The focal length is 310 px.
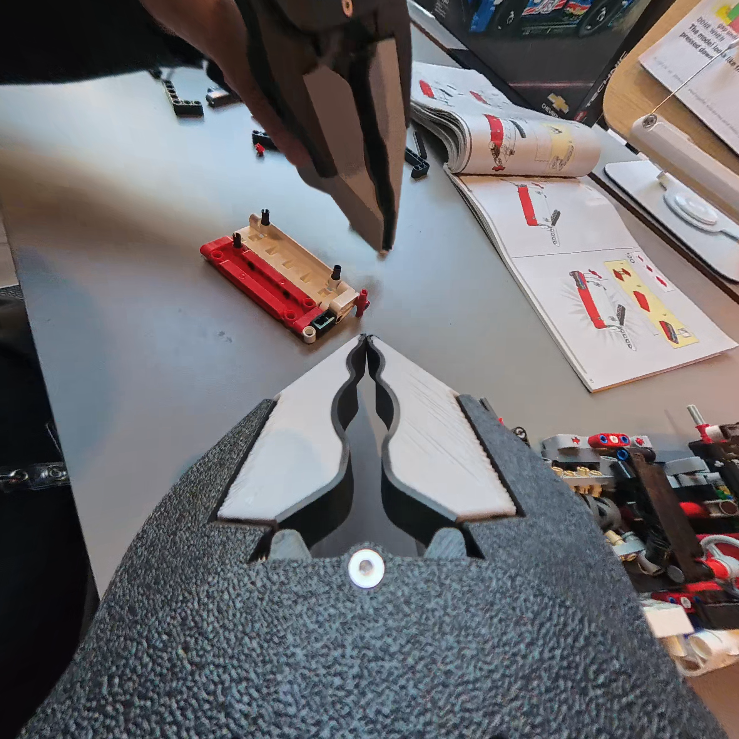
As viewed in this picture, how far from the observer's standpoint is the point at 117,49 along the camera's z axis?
0.545 feet

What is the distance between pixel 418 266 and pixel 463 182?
0.450 feet

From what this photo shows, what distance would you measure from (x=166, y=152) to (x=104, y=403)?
21.1 centimetres

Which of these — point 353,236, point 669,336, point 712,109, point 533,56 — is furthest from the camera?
point 533,56

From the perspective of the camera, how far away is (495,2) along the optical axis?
0.48 metres

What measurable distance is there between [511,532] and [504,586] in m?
0.01

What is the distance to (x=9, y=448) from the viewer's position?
137 mm

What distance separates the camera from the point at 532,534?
0.06 metres

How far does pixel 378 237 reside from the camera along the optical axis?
0.671 feet

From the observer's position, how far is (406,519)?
0.239 ft

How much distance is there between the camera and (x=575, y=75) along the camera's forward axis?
42.5cm

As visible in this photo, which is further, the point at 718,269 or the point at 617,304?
the point at 718,269

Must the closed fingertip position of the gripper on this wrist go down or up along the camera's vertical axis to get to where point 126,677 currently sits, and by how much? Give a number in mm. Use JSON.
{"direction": "down", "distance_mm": 54}

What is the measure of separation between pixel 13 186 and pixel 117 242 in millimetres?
75

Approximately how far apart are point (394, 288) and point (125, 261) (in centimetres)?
17.4

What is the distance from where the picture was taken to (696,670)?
0.12 m

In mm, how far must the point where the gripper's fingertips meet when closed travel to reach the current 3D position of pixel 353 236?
134

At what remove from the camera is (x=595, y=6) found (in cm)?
38.8

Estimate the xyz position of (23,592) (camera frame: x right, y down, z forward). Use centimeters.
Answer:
(-14.2, 9.1, 12.7)

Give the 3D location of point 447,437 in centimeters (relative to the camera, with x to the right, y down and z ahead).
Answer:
(2.1, 1.8, 8.3)

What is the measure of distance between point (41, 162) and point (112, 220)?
0.07 metres

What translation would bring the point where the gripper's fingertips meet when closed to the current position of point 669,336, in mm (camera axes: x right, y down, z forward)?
(272, -15, 128)

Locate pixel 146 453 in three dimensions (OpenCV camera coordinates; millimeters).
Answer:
(-105, 39, 145)

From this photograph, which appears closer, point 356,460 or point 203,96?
point 356,460

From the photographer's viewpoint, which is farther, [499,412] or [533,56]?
[533,56]

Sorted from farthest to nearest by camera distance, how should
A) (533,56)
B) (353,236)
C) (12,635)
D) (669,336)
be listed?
1. (533,56)
2. (669,336)
3. (353,236)
4. (12,635)

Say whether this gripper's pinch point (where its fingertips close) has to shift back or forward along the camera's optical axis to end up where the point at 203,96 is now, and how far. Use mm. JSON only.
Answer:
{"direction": "forward", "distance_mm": 138}
